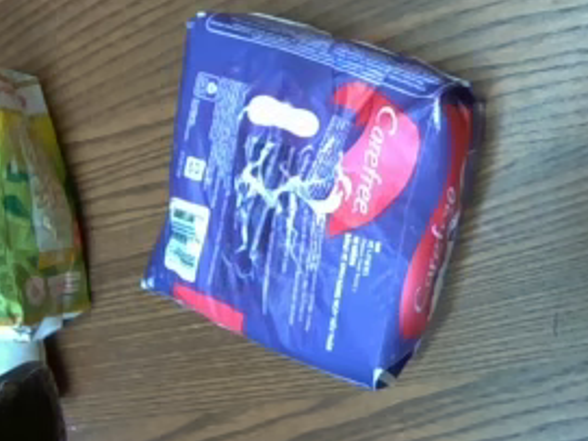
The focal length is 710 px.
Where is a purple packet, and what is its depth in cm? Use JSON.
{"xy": [328, 129], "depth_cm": 26.5}
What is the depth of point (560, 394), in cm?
30.6
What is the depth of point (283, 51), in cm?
27.7
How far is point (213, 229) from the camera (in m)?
0.289
